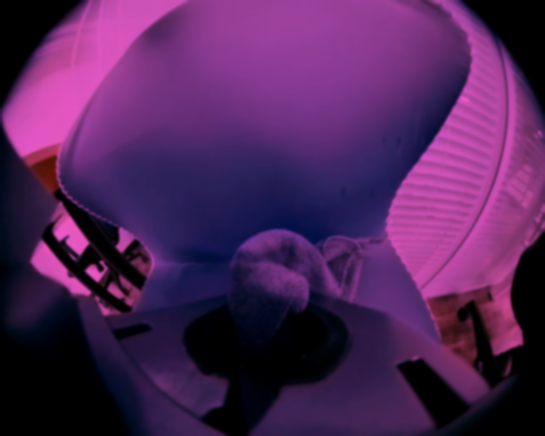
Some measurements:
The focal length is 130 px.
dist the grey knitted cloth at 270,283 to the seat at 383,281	104 mm
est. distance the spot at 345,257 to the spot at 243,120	142 mm
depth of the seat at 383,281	89 mm
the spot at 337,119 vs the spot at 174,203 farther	The spot at 174,203
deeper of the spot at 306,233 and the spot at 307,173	The spot at 306,233
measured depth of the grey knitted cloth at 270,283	73 mm
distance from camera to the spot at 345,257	116 mm
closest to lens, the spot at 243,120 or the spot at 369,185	The spot at 243,120
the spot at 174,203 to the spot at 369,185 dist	171 mm
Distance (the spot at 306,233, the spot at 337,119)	95 mm
